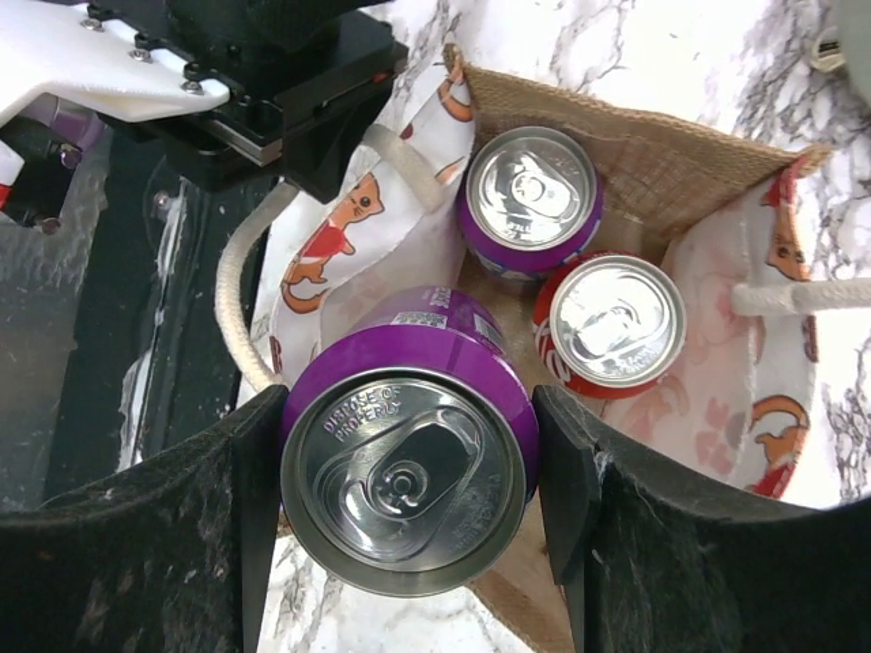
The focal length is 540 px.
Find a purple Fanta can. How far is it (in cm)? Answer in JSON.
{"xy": [410, 461], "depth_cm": 11.2}
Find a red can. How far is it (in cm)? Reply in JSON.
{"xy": [609, 313], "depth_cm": 21.5}
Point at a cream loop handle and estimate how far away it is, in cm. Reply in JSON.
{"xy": [415, 170], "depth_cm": 20.6}
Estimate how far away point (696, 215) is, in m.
0.251
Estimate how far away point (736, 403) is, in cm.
20.9
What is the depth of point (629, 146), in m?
0.216
